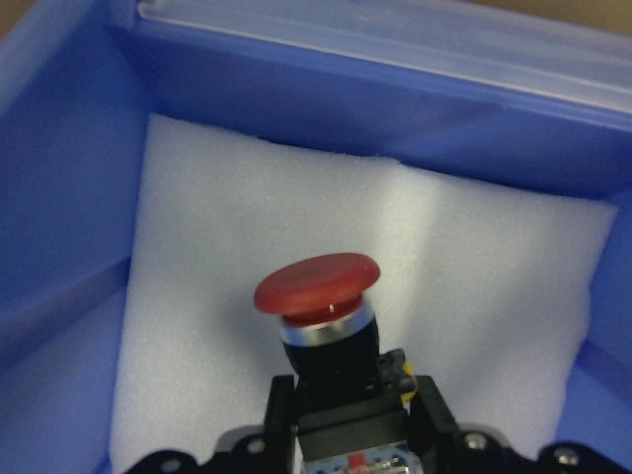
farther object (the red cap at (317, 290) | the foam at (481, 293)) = The foam
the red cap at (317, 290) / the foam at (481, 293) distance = 8 cm
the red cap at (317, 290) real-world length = 4 cm
